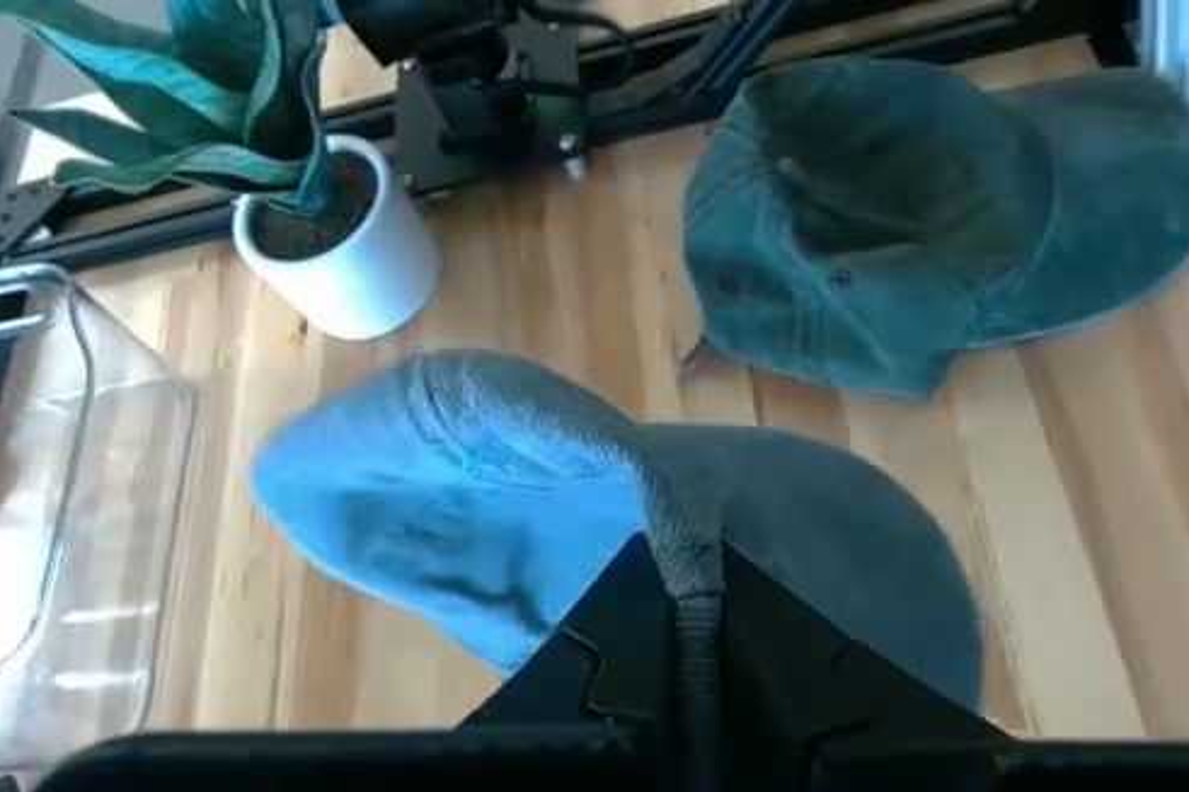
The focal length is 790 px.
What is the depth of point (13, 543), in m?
0.495
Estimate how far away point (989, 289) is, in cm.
35.8
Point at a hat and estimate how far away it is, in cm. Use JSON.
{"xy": [497, 495], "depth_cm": 12.4}
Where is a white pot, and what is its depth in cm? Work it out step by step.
Position in the image: (340, 243)
Edge pixels: (277, 290), (412, 199)
Size in the image = sqrt((412 - 277)**2 + (290 - 199)**2) = 163 px
Physical size ~ 9.4 cm
Depth = focal length * physical size / size in the image = 790 * 9.4 / 163 = 45.6 cm
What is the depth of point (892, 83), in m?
0.402
